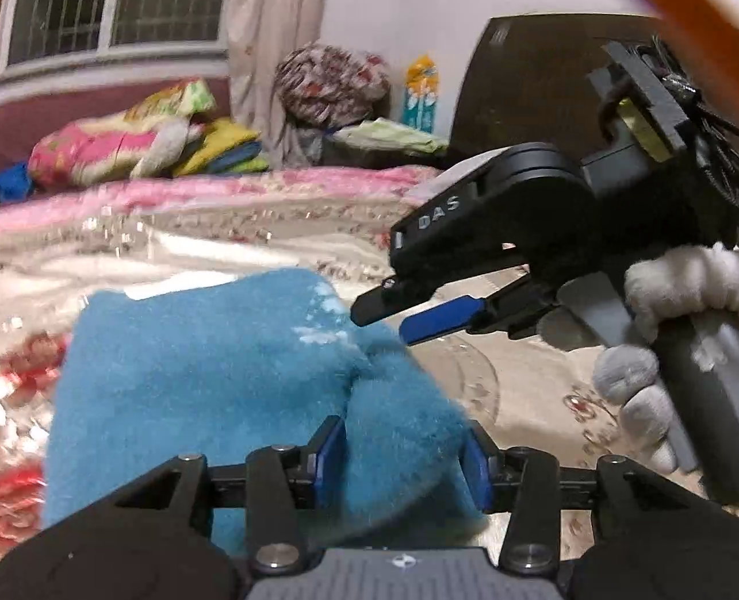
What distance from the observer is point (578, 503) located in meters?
0.09

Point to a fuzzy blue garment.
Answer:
(216, 367)

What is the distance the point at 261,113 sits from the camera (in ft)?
6.07

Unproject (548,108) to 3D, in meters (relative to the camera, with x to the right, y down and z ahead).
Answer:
(0.497, -0.557, 1.071)

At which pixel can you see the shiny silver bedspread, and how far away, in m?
(515, 384), 0.365 m

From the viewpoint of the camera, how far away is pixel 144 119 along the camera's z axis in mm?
1480

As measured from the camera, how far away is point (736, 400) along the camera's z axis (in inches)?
4.28

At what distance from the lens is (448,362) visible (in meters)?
0.39

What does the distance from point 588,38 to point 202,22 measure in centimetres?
189.2

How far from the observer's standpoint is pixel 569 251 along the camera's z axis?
16.2 cm

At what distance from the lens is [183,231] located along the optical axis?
62.2 centimetres

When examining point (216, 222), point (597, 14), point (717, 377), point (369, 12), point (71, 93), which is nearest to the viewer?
point (717, 377)

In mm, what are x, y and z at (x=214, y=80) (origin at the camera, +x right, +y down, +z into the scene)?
(-729, -1024, 1724)

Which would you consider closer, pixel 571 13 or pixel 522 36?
pixel 571 13

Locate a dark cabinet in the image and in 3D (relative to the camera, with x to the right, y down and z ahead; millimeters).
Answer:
[573, 80], at (550, -628, 994)

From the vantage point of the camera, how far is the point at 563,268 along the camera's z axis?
168mm

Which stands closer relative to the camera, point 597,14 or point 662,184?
point 662,184

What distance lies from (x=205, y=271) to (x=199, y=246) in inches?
3.47

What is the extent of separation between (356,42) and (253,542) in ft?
7.58

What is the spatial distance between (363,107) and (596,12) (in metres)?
1.10
